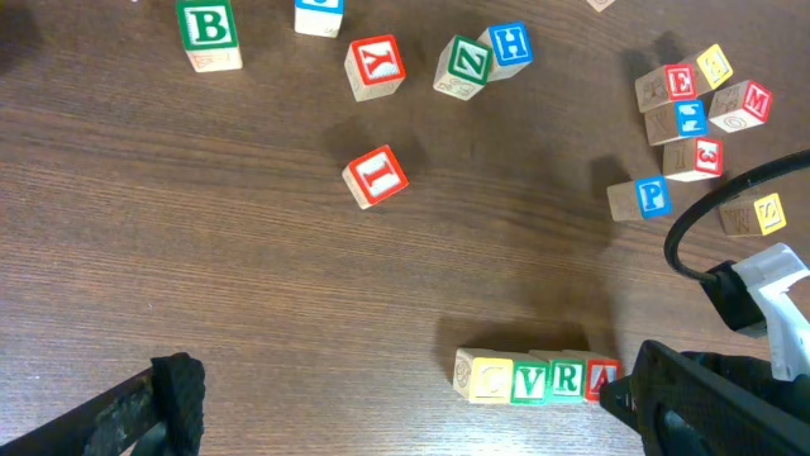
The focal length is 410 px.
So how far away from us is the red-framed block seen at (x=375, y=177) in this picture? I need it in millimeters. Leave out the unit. 264
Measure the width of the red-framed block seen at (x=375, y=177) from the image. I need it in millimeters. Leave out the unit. 35
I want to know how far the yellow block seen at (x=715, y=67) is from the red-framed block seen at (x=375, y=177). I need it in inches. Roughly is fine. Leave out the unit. 13
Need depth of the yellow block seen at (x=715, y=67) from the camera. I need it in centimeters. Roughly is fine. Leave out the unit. 35
